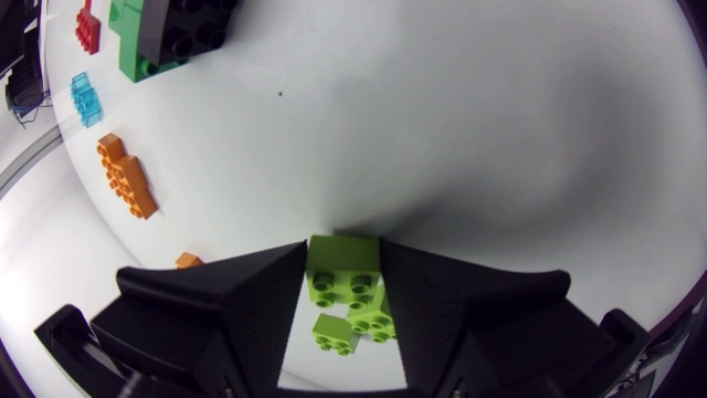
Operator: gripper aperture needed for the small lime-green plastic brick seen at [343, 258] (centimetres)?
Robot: Approximately 2.8 cm.
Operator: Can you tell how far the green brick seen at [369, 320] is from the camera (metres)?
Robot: Approximately 0.122 m.
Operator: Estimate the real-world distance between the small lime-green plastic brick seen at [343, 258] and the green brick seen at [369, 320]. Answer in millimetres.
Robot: Approximately 55 mm.
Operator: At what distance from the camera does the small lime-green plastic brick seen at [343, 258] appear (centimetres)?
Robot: Approximately 9.5 cm.
